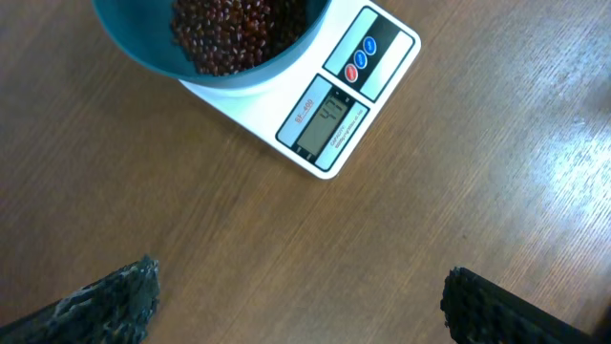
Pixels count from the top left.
### From where this photo was taken, how far away is point x=192, y=227? (Unit: meters)
0.290 m

### How far back from the lens is the scale at x=348, y=96? (Unit: meters)
0.269 m

### Say the depth of point x=315, y=157. (Unit: meters)
0.269 m

### distance camera point x=223, y=307
(Unit: meters)
0.282 m

### Find the distance between point x=525, y=90 and the camera. (Unit: meters)
0.275 m

### Estimate how far from the lens point x=18, y=217 is. (Unit: meters)
0.305 m

### distance from camera to point x=13, y=104? (Unit: meters)
0.315 m

